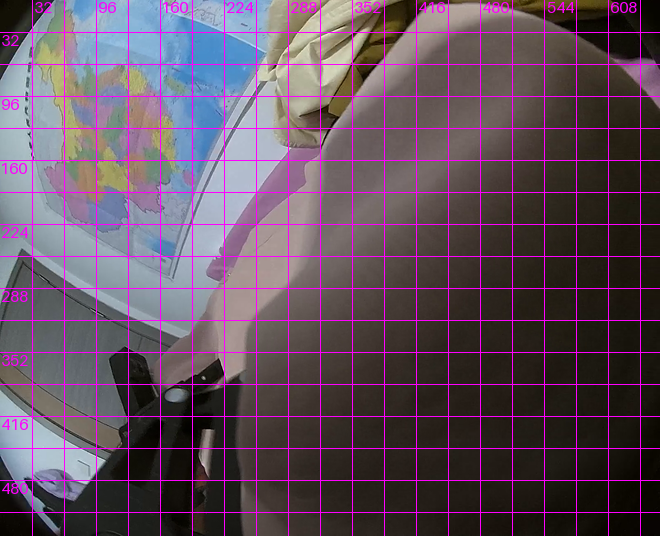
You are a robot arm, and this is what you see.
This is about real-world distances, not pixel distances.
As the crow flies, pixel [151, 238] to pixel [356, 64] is 673 millimetres.
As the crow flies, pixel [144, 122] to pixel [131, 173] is 144 millimetres.
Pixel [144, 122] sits 292 millimetres from the camera.
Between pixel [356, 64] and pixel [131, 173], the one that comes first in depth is pixel [356, 64].
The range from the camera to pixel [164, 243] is 585 millimetres.
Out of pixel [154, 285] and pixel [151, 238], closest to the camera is pixel [151, 238].
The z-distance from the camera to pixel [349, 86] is 146 millimetres.
